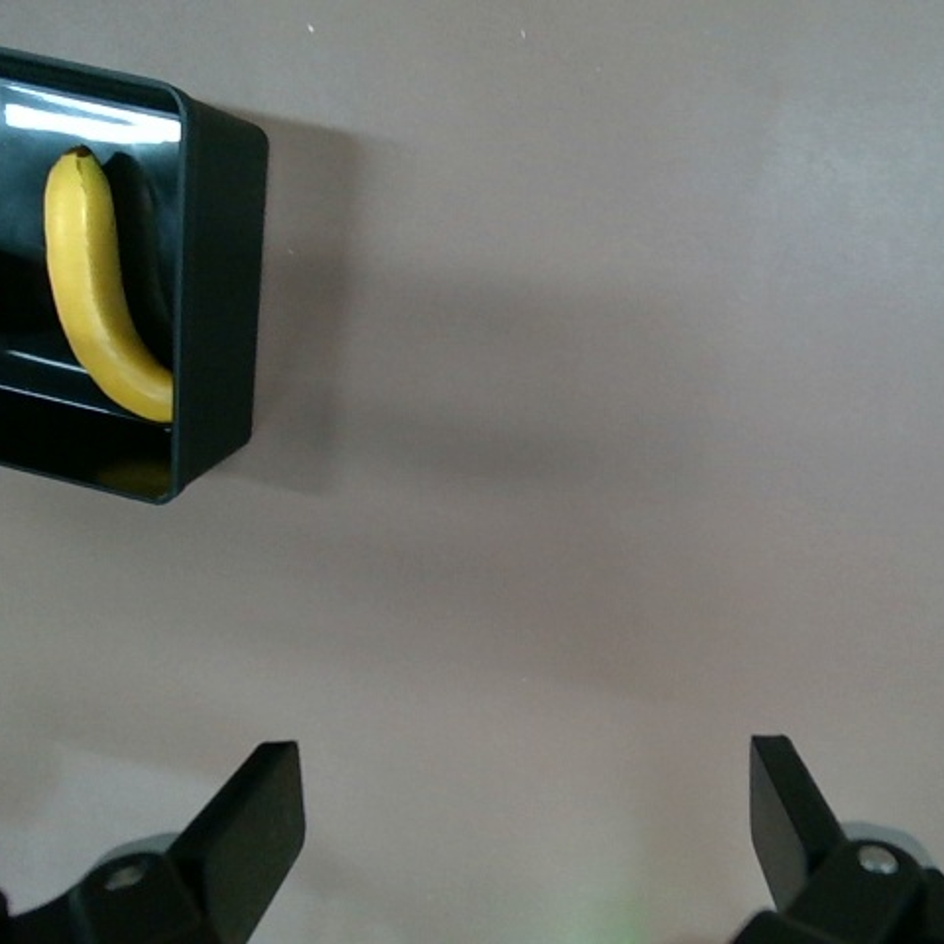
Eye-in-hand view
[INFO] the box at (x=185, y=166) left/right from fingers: left: 0.20 m
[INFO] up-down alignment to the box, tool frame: up: 0.20 m
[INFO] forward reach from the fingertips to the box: 0.27 m
